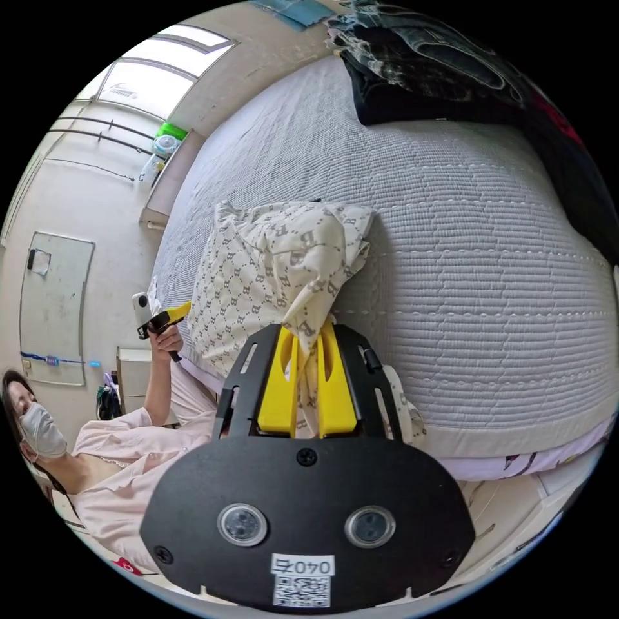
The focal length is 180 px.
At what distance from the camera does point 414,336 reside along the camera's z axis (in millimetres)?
156

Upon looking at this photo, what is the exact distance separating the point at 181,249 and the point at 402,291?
83.3 centimetres

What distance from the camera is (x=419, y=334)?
154mm

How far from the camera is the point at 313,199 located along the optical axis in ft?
0.801

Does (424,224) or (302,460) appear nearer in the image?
(302,460)

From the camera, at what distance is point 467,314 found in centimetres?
12.9

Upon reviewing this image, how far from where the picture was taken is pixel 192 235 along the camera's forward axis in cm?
56.3

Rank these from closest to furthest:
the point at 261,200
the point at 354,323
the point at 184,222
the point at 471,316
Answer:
1. the point at 471,316
2. the point at 354,323
3. the point at 261,200
4. the point at 184,222

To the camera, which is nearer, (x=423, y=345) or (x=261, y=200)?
(x=423, y=345)

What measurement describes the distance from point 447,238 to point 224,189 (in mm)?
630

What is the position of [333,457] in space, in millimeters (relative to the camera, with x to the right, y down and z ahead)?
(7, 41, 44)

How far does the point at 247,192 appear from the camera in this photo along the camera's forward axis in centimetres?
37.2

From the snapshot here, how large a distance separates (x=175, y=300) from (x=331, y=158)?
2.187 feet

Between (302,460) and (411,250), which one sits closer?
(302,460)

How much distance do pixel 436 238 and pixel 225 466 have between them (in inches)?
8.91

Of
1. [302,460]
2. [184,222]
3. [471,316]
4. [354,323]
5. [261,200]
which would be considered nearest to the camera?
[302,460]

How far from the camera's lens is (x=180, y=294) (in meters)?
0.536

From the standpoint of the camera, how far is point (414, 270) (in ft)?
0.527

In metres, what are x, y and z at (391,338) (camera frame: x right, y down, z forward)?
(0.080, 0.021, 0.169)

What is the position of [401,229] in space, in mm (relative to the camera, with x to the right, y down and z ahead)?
(99, -96, 171)

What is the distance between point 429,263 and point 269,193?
324mm

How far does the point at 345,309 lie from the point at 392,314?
0.169 ft

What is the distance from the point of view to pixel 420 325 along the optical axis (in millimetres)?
154
